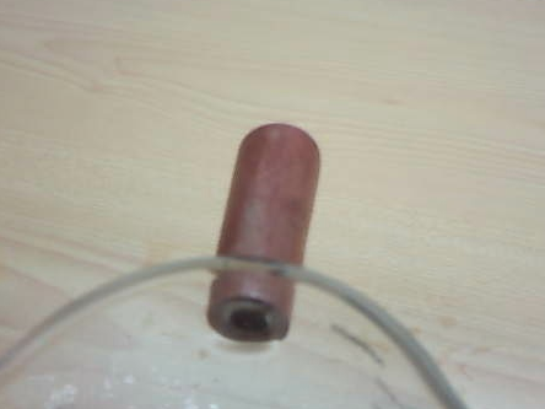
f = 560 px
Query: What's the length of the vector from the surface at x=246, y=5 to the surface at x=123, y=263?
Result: 9.8 inches
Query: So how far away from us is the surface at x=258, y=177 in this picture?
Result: 4.2 inches
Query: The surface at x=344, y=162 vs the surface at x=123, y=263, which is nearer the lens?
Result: the surface at x=123, y=263
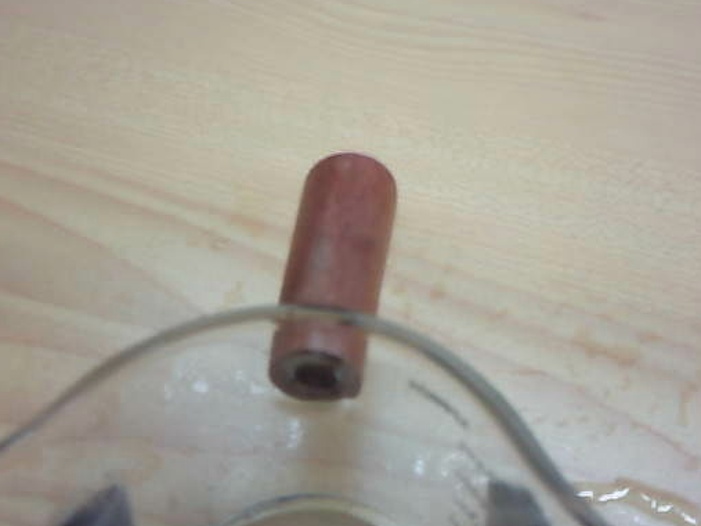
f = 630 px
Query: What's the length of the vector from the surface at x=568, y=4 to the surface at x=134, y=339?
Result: 8.5 inches
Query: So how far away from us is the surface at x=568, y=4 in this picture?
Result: 10.0 inches
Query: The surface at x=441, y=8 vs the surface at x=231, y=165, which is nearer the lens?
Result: the surface at x=231, y=165
